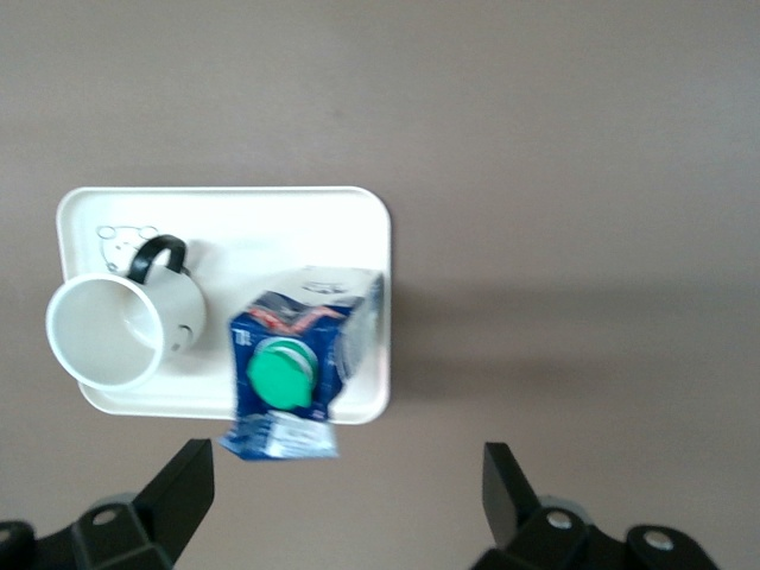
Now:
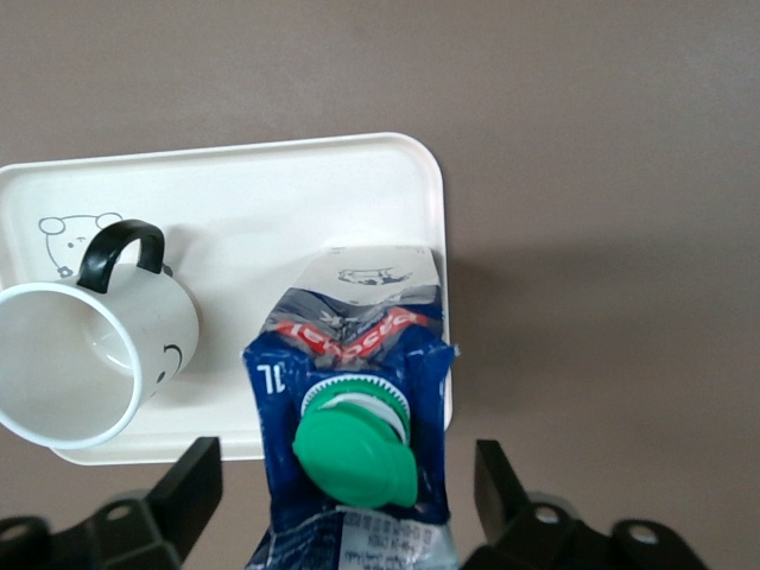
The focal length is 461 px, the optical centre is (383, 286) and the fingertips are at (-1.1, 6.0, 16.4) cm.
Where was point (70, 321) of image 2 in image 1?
[112, 303]
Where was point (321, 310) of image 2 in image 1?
[282, 306]
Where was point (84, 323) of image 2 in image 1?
[122, 306]
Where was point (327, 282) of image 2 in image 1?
[293, 289]
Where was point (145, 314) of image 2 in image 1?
[169, 301]
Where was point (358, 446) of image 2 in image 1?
[281, 373]
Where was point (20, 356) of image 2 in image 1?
[78, 324]
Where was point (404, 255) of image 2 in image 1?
[354, 275]
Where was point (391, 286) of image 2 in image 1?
[335, 295]
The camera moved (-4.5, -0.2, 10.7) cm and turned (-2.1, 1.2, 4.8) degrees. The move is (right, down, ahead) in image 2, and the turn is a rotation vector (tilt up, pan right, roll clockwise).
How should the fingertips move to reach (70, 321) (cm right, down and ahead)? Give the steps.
In image 1: (112, 303)
Lens distortion: small
Corrected for the turn = (112, 303) rotated by (2.1, -1.2, -4.8) degrees = (101, 309)
Disparity in x = 101 − 70 = 31 px
Pixels from centre = 101 − 383 = -282 px
Depth = (focal length × move right − pixels from centre × move ahead) ÷ disparity = (461 × (-4.5) − (-282) × 10.7) ÷ 31 = (-2074.5 − (-3017.4)) ÷ 31 = 942.9 ÷ 31 = 30.4 cm
Right of the camera ≈ -20.9 cm
Down from the camera ≈ 2.3 cm
From the fingertips = (right, down, depth) − fingertips = (-20.9, 2.3, 30.4) − (-1.1, 6.0, 16.4) = (-19.8, -3.7, 14.0) cm
Is that point where the fingertips would close? no
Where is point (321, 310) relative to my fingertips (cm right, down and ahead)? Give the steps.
In image 1: (282, 306)
Lens distortion: small
Corrected for the turn = (282, 306) rotated by (2.1, -1.2, -4.8) degrees = (273, 298)
Disparity in x = 273 − 321 = -48 px
Pixels from centre = 273 − 383 = -110 px
Depth = (focal length × move right − pixels from centre × move ahead) ÷ disparity = (461 × (-4.5) − (-110) × 10.7) ÷ (-48) = (-2074.5 − (-1177)) ÷ (-48) = -897.5 ÷ (-48) = 18.7 cm
Right of the camera = (x − centre x) × depth ÷ focal length = (321 − 383) × 18.7 ÷ 461 = -2.5 cm
Down from the camera = (y − centre y) × depth ÷ focal length = (310 − 286) × 18.7 ÷ 461 = 1.0 cm
From the fingertips = (right, down, depth) − fingertips = (-2.5, 1.0, 18.7) − (-1.1, 6.0, 16.4) = (-1.4, -5.0, 2.3) cm
Is that point where the fingertips would close? no
